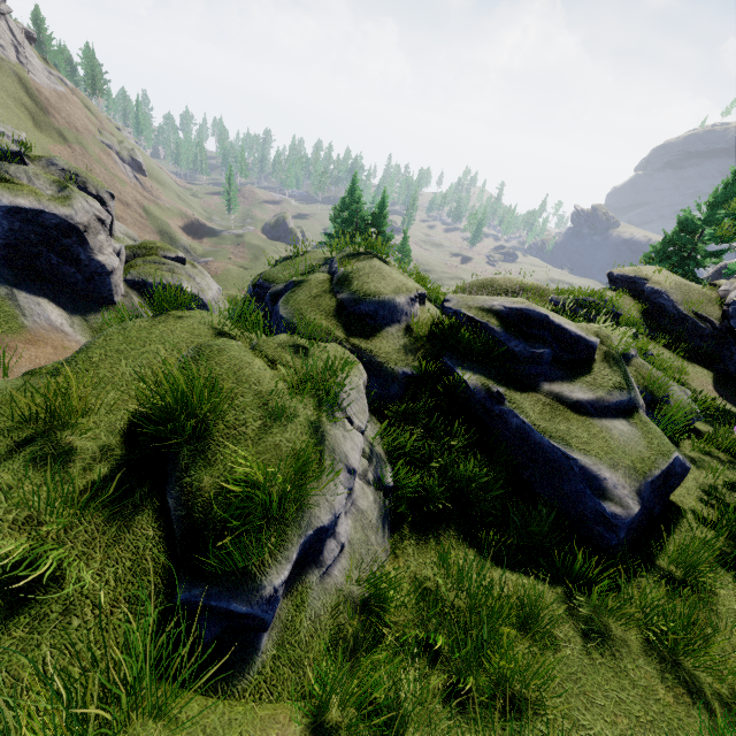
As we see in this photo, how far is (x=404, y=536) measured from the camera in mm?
6074

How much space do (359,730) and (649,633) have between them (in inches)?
154

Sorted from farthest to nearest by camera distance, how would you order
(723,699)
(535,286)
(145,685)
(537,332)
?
(535,286)
(537,332)
(723,699)
(145,685)

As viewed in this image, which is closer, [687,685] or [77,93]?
[687,685]

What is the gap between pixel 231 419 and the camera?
4.39m

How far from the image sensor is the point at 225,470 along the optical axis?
3.84 meters

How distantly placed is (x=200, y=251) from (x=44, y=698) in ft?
259

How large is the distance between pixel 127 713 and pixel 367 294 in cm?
728

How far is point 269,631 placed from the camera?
3.46 m

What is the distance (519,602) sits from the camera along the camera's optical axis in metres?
5.02

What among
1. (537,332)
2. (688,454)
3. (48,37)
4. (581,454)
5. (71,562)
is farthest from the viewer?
(48,37)

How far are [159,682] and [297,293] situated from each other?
7504mm

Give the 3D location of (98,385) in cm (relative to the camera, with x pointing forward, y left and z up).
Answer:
(442, 324, -21)

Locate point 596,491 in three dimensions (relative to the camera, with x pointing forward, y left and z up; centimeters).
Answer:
(584, -362, -196)

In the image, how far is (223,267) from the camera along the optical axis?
63.8 m

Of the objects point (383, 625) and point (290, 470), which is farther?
point (383, 625)

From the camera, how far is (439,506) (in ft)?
21.1

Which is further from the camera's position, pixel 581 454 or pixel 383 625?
pixel 581 454

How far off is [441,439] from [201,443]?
480cm

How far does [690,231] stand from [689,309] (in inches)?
623

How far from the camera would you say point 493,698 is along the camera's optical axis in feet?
12.6

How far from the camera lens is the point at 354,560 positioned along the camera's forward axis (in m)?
4.89

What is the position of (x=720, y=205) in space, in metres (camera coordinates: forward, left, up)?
(26.47, -25.35, 11.70)
